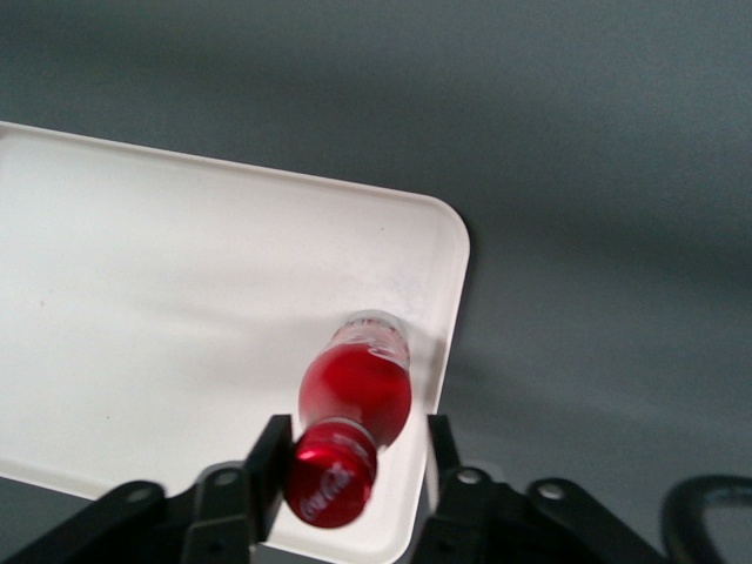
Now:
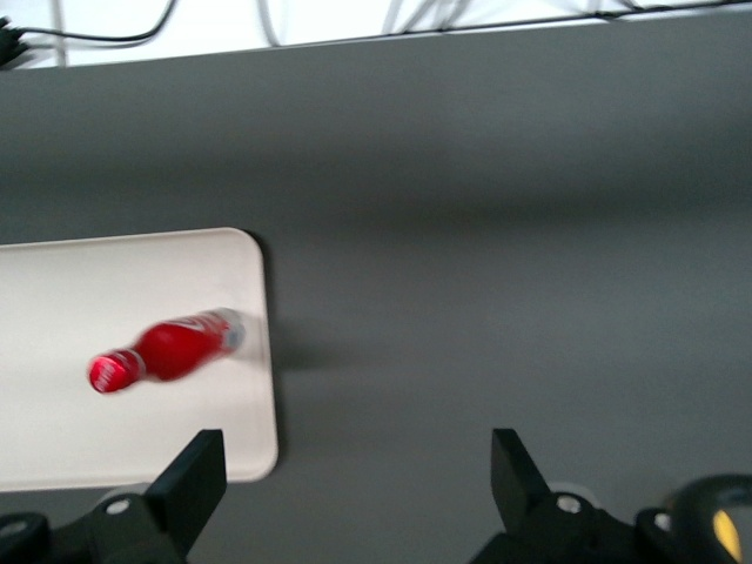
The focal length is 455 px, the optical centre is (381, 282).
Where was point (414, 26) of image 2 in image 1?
out of view
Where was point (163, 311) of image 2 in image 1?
[294, 298]
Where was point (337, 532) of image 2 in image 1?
out of view
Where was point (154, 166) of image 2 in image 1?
[336, 74]
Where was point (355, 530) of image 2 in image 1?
out of view
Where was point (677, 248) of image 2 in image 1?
out of view
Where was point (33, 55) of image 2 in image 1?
out of view
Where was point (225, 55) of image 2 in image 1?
out of view
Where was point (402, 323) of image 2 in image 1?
[647, 406]
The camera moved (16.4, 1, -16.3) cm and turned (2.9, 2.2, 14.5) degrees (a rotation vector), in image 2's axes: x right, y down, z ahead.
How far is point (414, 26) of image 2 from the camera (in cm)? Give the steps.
In image 1: out of view, so can't triangulate
Depth by eye ~ 45.9 cm
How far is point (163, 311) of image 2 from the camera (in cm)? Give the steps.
In image 1: (294, 298)
Lens distortion: small
Without the rotation = (294, 298) rotated by (-2.9, -2.2, -14.5) degrees = (285, 345)
Disparity in x = 285 - 163 = 122 px
Pixels from centre = 285 - 381 = -96 px
Depth = (focal length * move right - pixels from centre * move ahead) / disparity = (455 * 16.4 - (-96) * (-16.3)) / 122 = (7462 - 1564.8) / 122 = 5897.2 / 122 = 48.3 cm
